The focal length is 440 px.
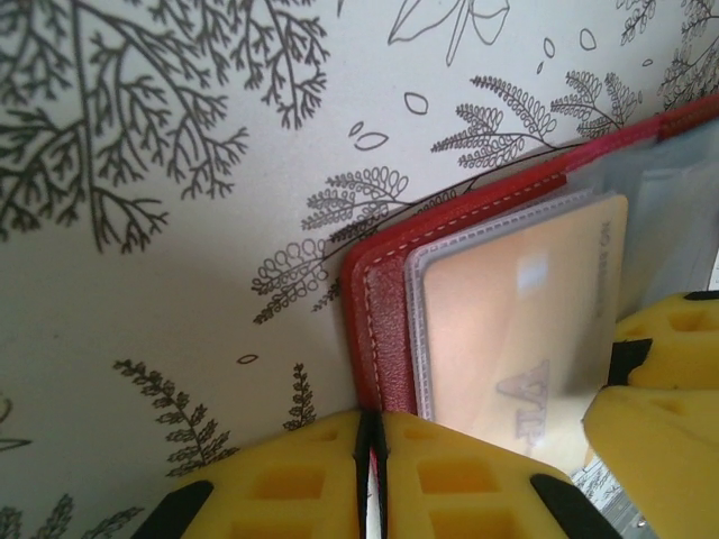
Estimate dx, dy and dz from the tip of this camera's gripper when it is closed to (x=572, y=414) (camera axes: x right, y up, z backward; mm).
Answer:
(55, -5, -24)

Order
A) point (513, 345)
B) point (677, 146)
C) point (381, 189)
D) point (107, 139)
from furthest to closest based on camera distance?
point (677, 146)
point (513, 345)
point (381, 189)
point (107, 139)

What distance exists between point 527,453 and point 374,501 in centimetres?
4.4

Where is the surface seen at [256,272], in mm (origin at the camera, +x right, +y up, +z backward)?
(-16, 0, -65)

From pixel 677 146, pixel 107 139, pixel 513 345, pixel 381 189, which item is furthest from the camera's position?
pixel 677 146

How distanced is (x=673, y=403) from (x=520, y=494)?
0.190 ft

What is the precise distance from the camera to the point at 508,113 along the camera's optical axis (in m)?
0.085

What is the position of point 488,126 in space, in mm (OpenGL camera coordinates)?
(24, 27, -82)

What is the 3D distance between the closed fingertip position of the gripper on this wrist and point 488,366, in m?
0.029

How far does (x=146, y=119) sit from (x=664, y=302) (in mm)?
140

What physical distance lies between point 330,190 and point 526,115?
0.154ft

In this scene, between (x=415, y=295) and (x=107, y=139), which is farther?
(x=415, y=295)

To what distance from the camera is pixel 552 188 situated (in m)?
0.094

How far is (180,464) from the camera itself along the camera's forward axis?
70 millimetres

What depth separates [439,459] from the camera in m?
0.069

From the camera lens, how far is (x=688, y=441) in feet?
0.278

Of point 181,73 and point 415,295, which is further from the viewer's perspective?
point 415,295

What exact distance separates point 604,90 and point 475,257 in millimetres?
56

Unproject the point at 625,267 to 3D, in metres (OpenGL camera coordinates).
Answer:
(0.075, 0.001, -0.124)

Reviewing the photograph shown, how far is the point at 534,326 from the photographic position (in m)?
0.098

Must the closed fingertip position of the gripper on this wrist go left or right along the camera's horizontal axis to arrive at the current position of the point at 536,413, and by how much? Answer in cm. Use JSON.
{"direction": "right", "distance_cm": 4.2}

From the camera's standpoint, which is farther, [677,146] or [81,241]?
[677,146]

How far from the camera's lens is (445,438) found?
0.075 metres

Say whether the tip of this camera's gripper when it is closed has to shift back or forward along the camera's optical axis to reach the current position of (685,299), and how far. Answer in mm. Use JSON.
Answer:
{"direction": "forward", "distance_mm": 32}

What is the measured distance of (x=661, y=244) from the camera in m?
0.133

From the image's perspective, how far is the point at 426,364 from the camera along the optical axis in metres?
0.086
